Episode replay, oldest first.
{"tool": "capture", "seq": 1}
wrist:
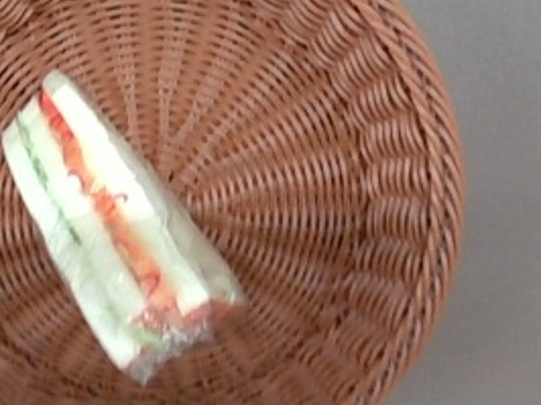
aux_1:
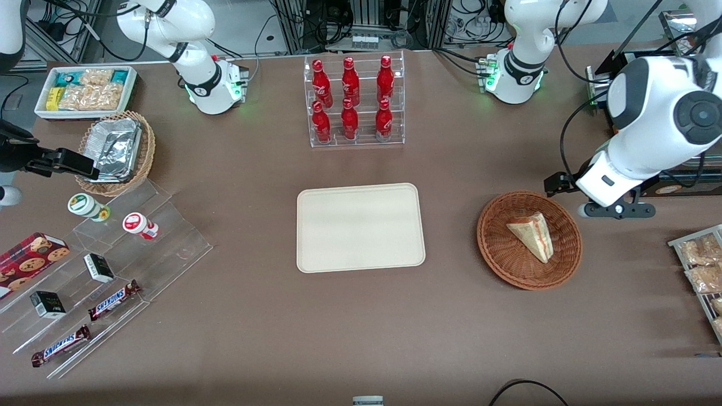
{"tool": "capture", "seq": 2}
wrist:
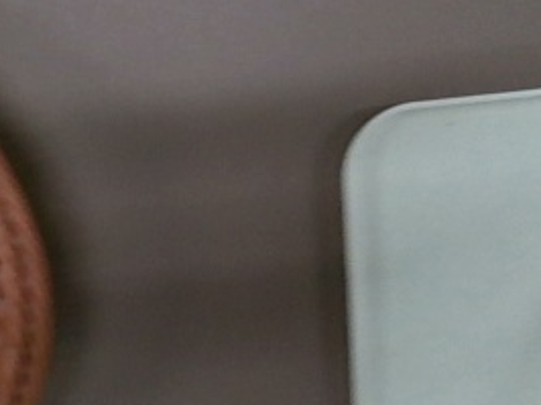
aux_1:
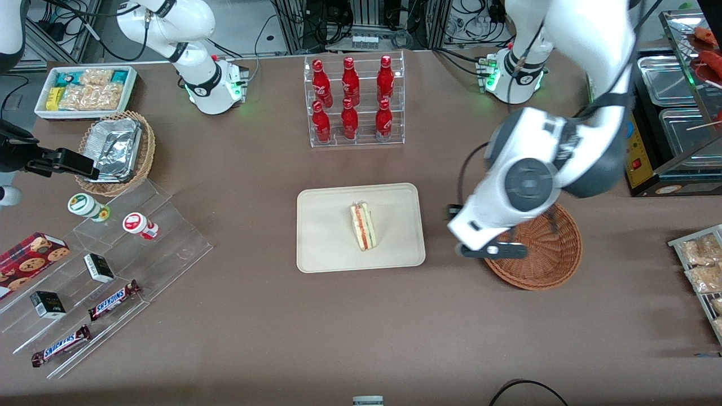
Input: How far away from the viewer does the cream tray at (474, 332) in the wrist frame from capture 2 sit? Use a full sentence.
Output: From the lens, the cream tray at (474, 332) in the wrist frame from capture 2 is about 437 mm away.
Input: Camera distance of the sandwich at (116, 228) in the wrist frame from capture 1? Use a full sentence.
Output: The sandwich at (116, 228) in the wrist frame from capture 1 sits 320 mm from the camera.
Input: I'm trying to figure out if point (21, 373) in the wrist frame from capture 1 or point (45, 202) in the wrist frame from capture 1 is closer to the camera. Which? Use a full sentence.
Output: In the depth comparison of point (21, 373) in the wrist frame from capture 1 and point (45, 202) in the wrist frame from capture 1, the closer one is point (45, 202) in the wrist frame from capture 1.
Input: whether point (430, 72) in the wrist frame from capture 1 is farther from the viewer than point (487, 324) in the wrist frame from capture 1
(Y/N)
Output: N.
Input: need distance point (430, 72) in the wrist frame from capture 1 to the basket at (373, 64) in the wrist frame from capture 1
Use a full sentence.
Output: Point (430, 72) in the wrist frame from capture 1 and the basket at (373, 64) in the wrist frame from capture 1 sit about 27 mm from each other.
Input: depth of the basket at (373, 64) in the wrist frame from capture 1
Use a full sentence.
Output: The camera is separated from the basket at (373, 64) in the wrist frame from capture 1 by 379 mm.
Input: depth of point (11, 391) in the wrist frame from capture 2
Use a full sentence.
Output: The picture puts point (11, 391) in the wrist frame from capture 2 at a depth of 364 mm.
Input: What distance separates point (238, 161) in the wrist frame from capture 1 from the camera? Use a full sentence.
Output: Looking through the camera, point (238, 161) in the wrist frame from capture 1 is about 403 mm away.
